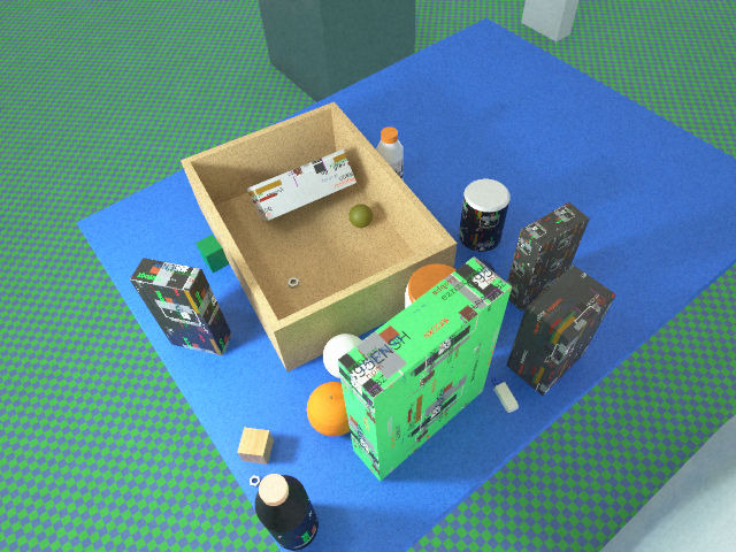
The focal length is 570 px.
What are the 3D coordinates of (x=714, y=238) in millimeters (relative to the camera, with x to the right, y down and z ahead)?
(601, -65, 987)

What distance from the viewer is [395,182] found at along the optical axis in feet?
3.059

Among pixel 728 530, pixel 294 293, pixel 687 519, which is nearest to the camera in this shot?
pixel 728 530

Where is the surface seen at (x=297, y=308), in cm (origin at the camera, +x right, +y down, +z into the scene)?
(-11.6, 5.4, 93.4)

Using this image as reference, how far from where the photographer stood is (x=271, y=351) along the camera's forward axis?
893 mm

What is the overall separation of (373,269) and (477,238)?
0.605 ft

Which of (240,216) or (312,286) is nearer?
(312,286)

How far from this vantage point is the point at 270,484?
605 mm

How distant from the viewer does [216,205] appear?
108.1 cm

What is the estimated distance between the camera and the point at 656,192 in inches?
41.60

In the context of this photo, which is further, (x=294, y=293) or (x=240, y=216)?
(x=240, y=216)

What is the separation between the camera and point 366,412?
0.605 meters

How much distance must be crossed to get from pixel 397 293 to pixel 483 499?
32.69 inches

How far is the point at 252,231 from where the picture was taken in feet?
3.404

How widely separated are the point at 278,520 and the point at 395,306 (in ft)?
1.235

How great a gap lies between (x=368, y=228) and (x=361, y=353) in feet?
1.576

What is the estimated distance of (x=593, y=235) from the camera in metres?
1.003
